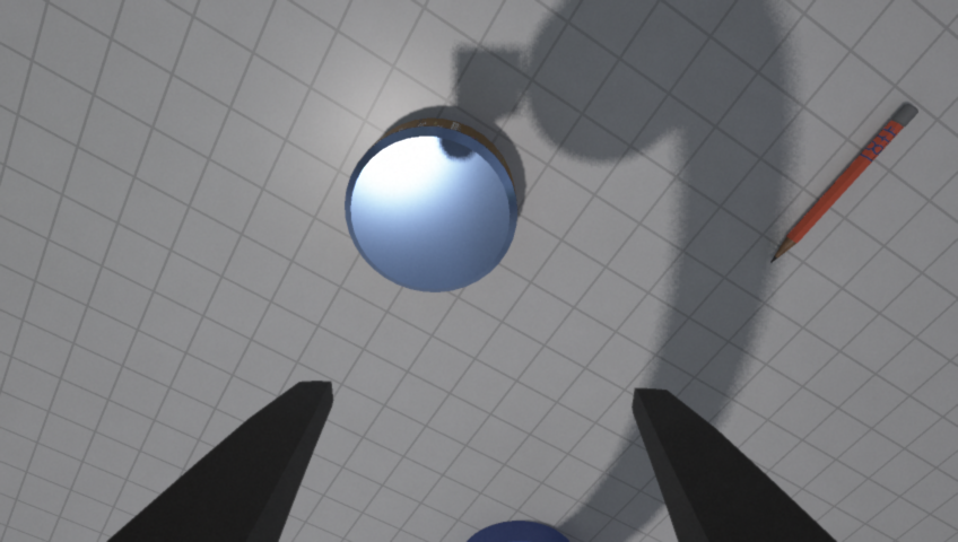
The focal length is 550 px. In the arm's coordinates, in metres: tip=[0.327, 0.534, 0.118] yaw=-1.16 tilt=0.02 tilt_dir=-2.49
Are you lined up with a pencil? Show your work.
Pencil: pixel (848, 177)
Going straight down, the gripper lands at: (484, 208)
Gap right in the picture ≈ 0.188 m
Gap up in the picture ≈ 0.012 m
Picture right, in the arm's axes = (cos(yaw), sin(yaw)) = (cos(-1.16), sin(-1.16)) = (0.399, -0.917)
Picture up, in the arm's axes = (-sin(yaw), cos(yaw)) = (0.917, 0.399)
Move = gap right × picture right + gap up × picture up = 0.188 × (0.399, -0.917) + 0.012 × (0.917, 0.399) = (0.086, -0.168) m
Target = tip + move = (0.327, 0.534) + (0.086, -0.168) = (0.413, 0.366) m
Length of the move = √(0.086² + (-0.168)²) = 0.189 m
Lined up (within 0.02 m)? 0.189 ≥ 0.02, so no
